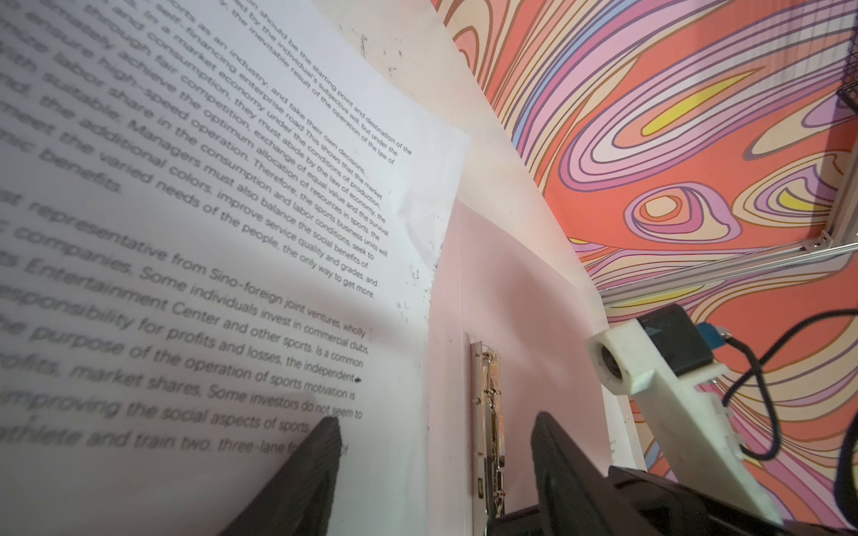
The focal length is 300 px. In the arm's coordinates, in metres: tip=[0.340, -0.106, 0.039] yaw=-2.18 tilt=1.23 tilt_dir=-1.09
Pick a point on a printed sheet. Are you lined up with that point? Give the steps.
Printed sheet: at (209, 232)
Going straight down, the gripper lands at: (358, 438)
Error right in the picture ≈ -0.066 m
Error up in the picture ≈ 0.050 m
Picture right, in the arm's axes = (cos(yaw), sin(yaw)) = (cos(-2.18), sin(-2.18)) = (-0.572, -0.820)
Picture up, in the arm's axes = (-sin(yaw), cos(yaw)) = (0.820, -0.572)
Move = error right × picture right + error up × picture up = -0.066 × (-0.572, -0.820) + 0.050 × (0.820, -0.572) = (0.079, 0.026) m
Target = tip + move = (0.340, -0.106) + (0.079, 0.026) = (0.419, -0.080) m
Length of the move = √(0.079² + 0.026²) = 0.083 m
Lined up (within 0.02 m)? 0.083 ≥ 0.02, so no
